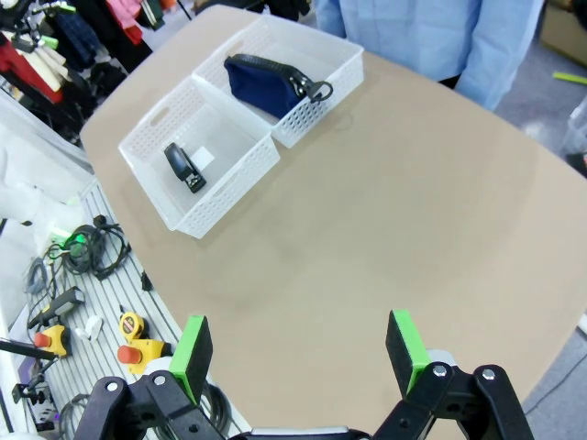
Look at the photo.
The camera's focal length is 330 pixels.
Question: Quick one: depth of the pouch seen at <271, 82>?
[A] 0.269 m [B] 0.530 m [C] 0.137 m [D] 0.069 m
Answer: B

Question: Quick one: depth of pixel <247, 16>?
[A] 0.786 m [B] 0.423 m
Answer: A

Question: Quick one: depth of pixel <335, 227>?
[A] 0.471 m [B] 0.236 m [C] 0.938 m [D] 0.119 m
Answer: A

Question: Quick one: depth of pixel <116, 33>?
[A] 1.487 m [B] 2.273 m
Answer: A

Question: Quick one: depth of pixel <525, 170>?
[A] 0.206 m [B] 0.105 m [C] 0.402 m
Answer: C

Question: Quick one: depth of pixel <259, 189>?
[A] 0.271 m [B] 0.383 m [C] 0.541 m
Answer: C

